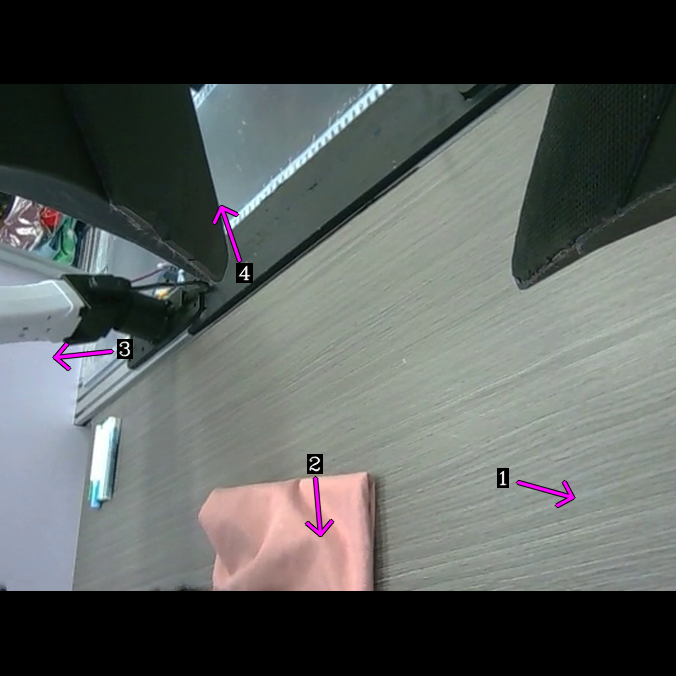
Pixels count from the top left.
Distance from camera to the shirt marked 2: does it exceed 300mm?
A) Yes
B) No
A
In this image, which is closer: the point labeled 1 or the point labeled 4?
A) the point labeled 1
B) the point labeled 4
A
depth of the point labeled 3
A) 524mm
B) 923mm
B
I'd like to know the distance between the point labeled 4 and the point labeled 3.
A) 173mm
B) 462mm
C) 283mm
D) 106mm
B
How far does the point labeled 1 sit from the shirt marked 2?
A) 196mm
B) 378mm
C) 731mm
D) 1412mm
A
